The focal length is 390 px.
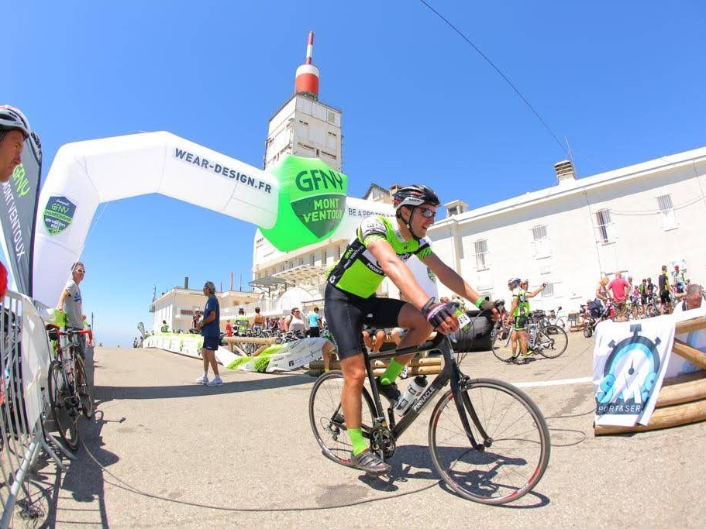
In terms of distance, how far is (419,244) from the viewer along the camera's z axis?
2957 millimetres

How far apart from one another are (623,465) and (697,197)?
73.7 feet

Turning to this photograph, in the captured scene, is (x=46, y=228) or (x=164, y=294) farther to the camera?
(x=164, y=294)

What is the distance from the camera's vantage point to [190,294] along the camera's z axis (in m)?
70.4

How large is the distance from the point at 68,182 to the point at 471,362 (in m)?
8.28

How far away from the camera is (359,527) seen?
2.04 metres

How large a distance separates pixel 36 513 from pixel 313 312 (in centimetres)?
1233

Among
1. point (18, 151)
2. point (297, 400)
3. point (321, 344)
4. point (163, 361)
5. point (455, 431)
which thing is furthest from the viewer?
point (163, 361)

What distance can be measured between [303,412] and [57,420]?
2370 millimetres

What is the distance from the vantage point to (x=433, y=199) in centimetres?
274

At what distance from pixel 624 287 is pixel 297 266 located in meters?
42.8

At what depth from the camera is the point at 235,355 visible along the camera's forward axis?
11146 millimetres

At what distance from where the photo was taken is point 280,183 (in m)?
8.14

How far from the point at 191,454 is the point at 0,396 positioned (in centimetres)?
143

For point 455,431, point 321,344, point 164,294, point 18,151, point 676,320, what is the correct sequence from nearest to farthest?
1. point 18,151
2. point 455,431
3. point 676,320
4. point 321,344
5. point 164,294

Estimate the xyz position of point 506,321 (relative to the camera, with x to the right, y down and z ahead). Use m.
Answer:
(5.57, 2.08, 14.10)

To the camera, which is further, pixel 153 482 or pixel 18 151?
pixel 153 482

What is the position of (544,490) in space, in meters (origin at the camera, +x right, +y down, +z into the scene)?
(1.12, 1.32, 2.27)

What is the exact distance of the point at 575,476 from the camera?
240 cm

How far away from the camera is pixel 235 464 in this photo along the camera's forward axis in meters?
3.03

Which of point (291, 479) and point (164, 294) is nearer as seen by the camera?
point (291, 479)

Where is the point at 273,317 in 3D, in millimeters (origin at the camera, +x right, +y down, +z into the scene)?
(-7281, 4924, 35696)

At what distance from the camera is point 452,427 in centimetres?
246
